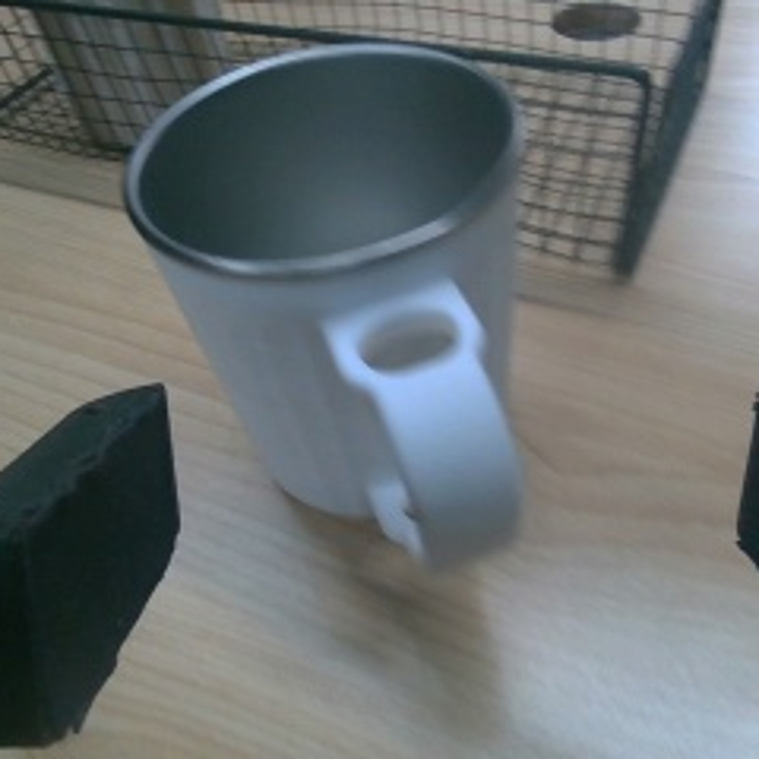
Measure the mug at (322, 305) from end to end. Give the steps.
True size ≈ 12.4 cm
Edge pixels: (322, 49), (322, 510)
Apparent size = 510 − 49 = 461 px
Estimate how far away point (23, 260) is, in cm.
30.4
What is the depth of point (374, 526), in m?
0.200
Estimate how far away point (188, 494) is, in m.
0.215
